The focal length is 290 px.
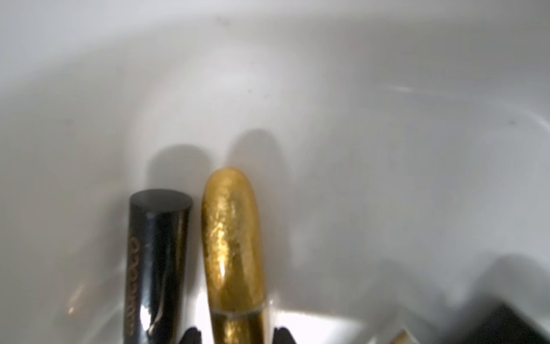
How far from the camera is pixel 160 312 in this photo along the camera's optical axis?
0.283 feet

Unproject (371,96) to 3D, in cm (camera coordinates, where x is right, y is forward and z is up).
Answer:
(2.5, 8.3, 1.9)

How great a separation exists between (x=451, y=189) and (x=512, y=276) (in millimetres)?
34

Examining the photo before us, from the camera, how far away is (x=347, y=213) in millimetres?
93

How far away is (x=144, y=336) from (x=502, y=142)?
0.116m

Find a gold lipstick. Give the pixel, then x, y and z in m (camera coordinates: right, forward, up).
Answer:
(234,249), at (-0.013, 0.084, -0.021)

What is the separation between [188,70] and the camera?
0.079 meters

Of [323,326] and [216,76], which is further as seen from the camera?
[323,326]

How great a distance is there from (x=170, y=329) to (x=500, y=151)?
0.352ft

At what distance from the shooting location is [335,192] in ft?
0.301

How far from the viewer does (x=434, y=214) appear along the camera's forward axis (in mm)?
92

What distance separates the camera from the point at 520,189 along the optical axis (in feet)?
0.286

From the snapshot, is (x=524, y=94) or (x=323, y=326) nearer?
(x=524, y=94)

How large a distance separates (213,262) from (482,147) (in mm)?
80

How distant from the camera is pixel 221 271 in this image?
85mm

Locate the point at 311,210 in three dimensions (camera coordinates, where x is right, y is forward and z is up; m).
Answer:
(0.011, 0.093, -0.011)

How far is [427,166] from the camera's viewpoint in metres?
0.088
